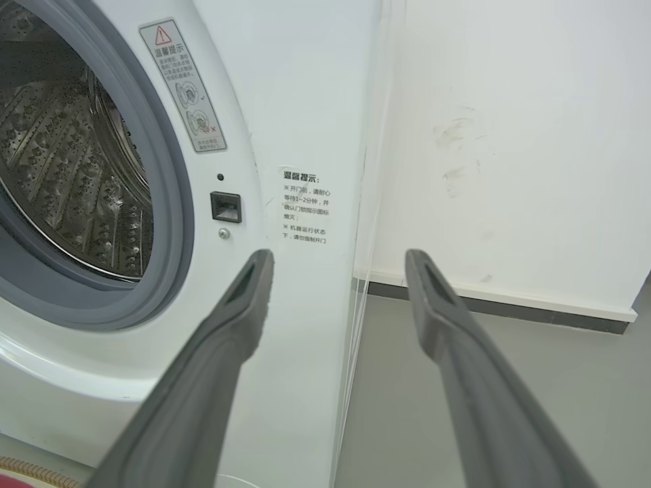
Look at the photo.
How far is pixel x=607, y=94 from where the picture was taken?
I'd estimate 63.3 cm.
Estimate the real-world distance between pixel x=597, y=74 and pixel x=91, y=284.
Approximately 92.9 cm.
Can you see whether pixel x=597, y=74 or pixel x=115, y=92 is farther from the camera?
Pixel x=597, y=74 is further away.
Range to pixel x=91, y=284?
Its depth is about 41.1 cm.
What's the spatial distance between pixel x=607, y=94 and pixel x=115, y=92?
The distance is about 83.8 cm.
Where along the depth axis is pixel x=271, y=165, counting from the camera?
Roughly 20.5 cm from the viewpoint.
